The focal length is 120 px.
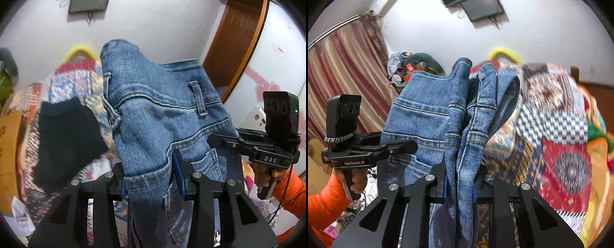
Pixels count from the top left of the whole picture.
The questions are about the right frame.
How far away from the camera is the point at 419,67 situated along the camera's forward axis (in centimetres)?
144.9

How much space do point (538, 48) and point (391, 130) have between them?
1494 mm

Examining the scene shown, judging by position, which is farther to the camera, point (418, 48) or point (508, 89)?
point (418, 48)

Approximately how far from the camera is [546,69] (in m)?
0.378

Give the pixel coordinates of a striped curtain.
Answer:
(342, 80)

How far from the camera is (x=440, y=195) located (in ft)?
0.209

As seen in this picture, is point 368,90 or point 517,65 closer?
point 517,65

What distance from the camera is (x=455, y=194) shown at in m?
0.076

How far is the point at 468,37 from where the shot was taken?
3.665 ft

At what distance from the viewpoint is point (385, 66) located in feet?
5.059

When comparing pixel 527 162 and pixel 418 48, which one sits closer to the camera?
pixel 527 162

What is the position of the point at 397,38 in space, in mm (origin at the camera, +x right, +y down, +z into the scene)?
(-999, -1483, 1380)

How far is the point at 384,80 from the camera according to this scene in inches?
60.73

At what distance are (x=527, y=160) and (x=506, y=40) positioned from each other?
4.375ft

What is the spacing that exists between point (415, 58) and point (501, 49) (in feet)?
3.715

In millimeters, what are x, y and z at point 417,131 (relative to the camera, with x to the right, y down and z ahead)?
(-52, 5, 152)

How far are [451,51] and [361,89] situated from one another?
1376 mm

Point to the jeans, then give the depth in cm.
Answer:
[461,133], 9.5 cm

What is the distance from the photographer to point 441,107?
0.523ft

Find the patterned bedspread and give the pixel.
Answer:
(562, 148)
